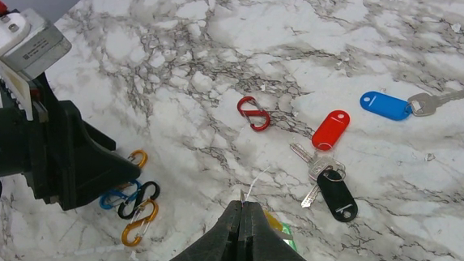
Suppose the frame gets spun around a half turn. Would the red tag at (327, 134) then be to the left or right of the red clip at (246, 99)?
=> left
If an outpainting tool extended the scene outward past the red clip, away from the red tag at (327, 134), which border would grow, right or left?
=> left
